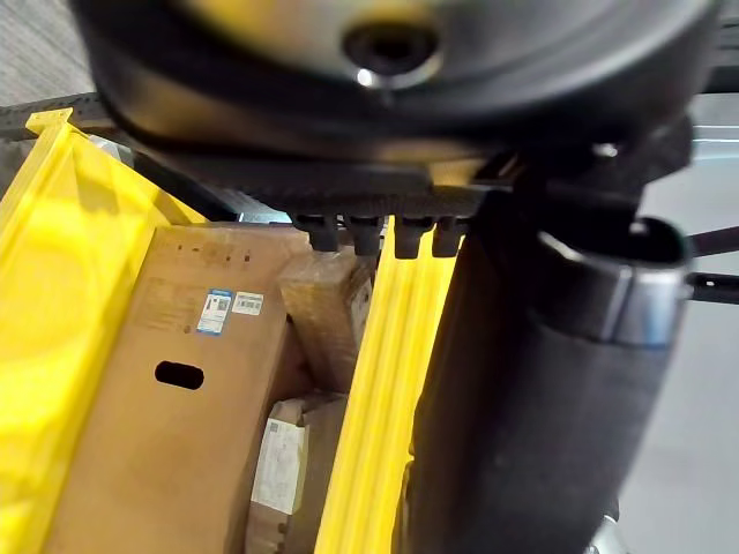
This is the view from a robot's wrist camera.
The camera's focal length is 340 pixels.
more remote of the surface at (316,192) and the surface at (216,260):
the surface at (216,260)
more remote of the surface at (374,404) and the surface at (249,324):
the surface at (249,324)
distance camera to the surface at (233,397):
17 inches
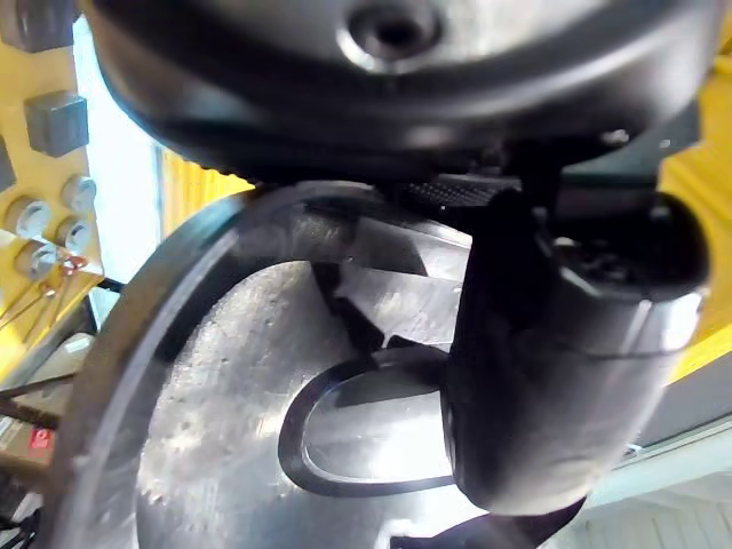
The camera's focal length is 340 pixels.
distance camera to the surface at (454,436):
3 inches
